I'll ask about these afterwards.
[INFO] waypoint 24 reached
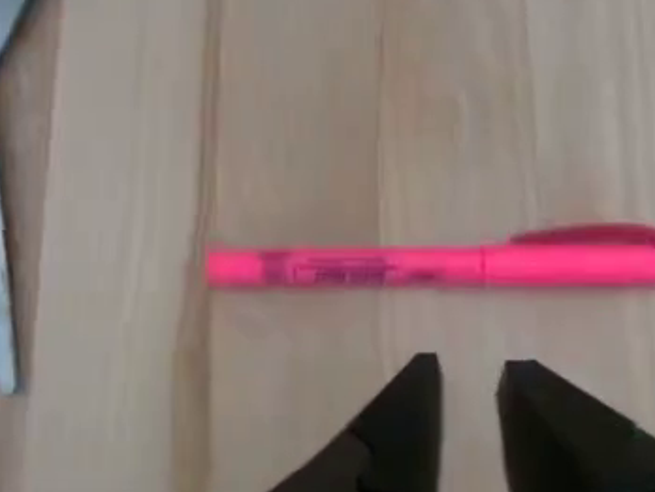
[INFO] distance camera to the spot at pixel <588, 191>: 17.4 centimeters
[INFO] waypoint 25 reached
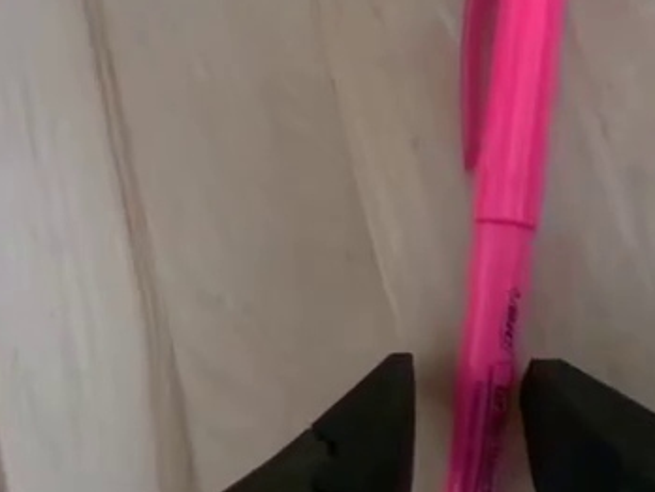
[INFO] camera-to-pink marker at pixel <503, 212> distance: 8.3 centimeters
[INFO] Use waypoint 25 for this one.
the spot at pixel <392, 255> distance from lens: 9.4 centimeters
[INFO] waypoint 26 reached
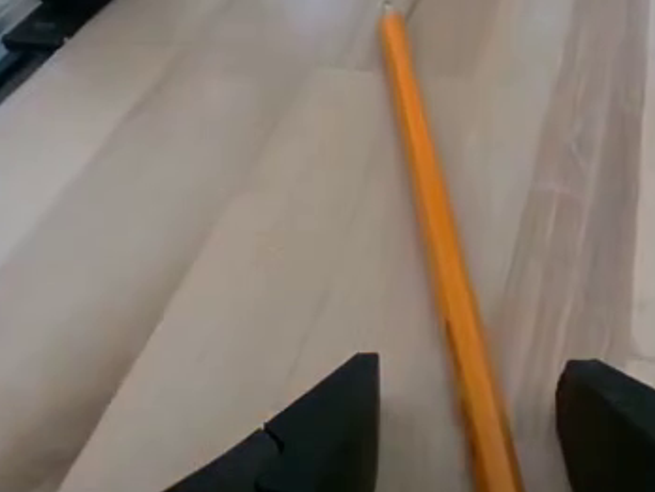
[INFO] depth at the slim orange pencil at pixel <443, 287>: 12.2 centimeters
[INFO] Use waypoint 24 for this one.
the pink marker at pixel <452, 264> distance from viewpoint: 17.1 centimeters
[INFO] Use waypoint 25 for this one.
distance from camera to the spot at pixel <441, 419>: 9.0 centimeters
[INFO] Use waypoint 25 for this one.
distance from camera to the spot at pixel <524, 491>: 8.6 centimeters
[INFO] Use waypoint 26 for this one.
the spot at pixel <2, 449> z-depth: 12.2 centimeters
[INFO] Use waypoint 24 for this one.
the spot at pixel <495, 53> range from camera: 18.5 centimeters
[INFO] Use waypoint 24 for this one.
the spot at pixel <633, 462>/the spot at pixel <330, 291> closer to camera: the spot at pixel <633, 462>
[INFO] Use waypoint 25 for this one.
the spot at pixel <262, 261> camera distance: 10.2 centimeters
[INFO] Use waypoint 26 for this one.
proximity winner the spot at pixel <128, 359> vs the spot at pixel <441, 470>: the spot at pixel <441, 470>
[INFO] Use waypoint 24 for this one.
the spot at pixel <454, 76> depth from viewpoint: 18.4 centimeters
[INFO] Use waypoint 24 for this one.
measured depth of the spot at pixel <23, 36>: 19.6 centimeters
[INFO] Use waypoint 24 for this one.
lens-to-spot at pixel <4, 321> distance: 17.7 centimeters
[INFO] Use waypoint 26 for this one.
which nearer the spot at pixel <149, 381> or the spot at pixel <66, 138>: the spot at pixel <149, 381>
